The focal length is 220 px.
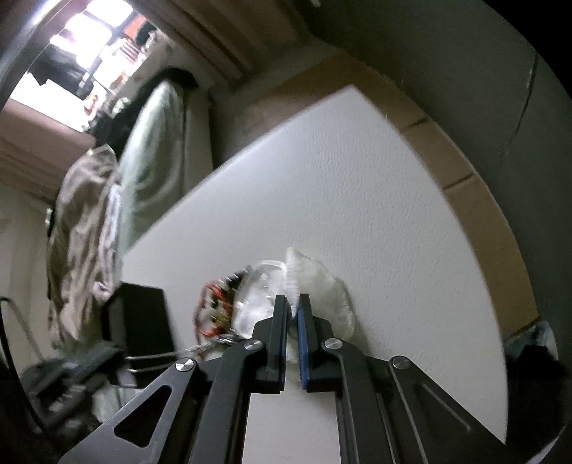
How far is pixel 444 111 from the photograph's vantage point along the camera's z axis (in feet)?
1.449

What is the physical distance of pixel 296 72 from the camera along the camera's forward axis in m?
0.924

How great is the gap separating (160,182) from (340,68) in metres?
0.945

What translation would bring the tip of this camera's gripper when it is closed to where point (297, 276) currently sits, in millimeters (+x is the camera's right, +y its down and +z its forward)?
(4, -18, 0)

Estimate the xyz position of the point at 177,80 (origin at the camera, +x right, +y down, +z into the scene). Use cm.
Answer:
(-58.4, -86.3, 79.5)

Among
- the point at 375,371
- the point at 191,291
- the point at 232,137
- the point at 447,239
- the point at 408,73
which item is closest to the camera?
the point at 375,371

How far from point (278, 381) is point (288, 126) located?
208 millimetres

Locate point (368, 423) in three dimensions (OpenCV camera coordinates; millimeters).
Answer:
(21, 47, 41)

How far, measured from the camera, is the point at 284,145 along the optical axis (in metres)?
0.190

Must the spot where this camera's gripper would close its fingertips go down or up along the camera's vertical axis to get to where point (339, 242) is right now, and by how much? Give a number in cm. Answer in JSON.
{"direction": "up", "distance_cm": 3.9}

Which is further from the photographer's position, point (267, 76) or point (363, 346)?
point (267, 76)

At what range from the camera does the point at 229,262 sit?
190mm

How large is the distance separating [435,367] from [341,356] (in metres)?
0.077

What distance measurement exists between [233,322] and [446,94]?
702 mm

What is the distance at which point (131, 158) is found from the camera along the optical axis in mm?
516

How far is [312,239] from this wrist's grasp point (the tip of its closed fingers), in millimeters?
50

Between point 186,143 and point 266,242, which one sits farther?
point 186,143

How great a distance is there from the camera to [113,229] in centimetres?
39.2

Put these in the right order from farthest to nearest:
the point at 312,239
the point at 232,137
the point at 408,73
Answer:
the point at 232,137, the point at 408,73, the point at 312,239

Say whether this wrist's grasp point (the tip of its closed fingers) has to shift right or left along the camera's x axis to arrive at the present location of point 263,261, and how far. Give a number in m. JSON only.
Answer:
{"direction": "left", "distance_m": 0.021}

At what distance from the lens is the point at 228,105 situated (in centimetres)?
112.0

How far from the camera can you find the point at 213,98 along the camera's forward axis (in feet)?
4.117

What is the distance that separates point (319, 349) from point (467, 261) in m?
0.100

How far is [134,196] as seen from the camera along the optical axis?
426 millimetres

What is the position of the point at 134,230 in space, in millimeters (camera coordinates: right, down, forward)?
(-336, -33, 392)

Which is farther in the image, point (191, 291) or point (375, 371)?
point (191, 291)

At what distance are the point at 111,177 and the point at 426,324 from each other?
0.756m
